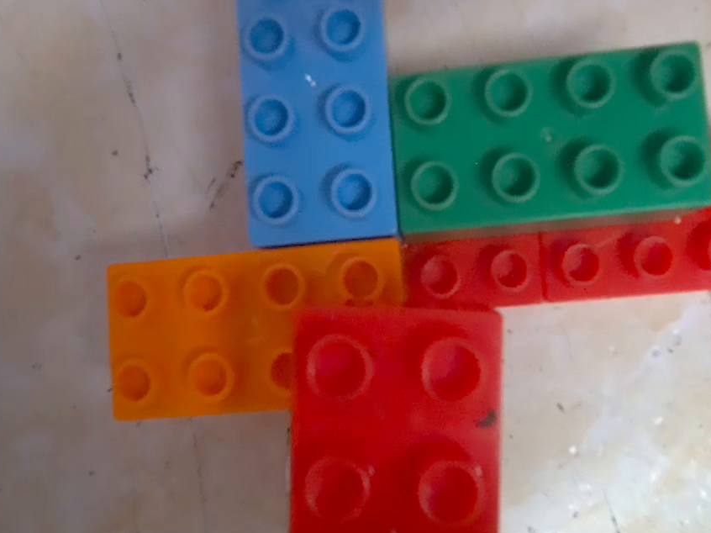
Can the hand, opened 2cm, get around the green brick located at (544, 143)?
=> no
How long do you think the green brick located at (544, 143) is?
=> 6.3cm
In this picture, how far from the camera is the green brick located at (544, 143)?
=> 11.6cm
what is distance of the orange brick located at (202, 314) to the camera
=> 11.7cm
